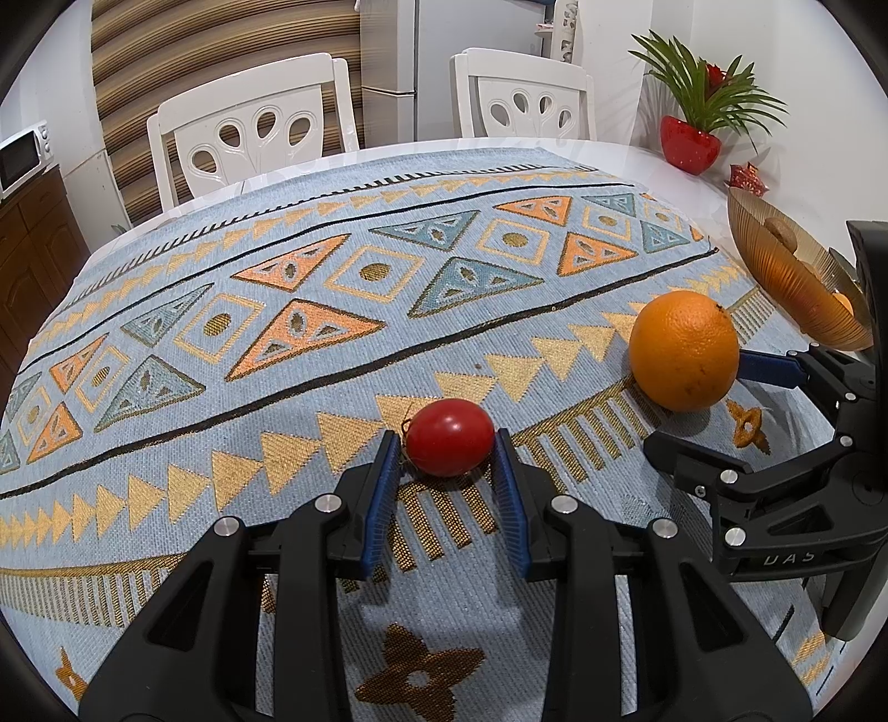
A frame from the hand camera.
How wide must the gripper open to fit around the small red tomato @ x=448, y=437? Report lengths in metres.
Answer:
0.030 m
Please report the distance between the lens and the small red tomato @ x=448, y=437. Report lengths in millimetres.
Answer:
109 mm
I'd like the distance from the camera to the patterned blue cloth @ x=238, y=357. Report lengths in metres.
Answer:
0.154 m
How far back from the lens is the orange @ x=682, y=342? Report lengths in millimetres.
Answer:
118 mm
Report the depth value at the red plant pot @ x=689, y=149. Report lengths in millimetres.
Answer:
498 mm
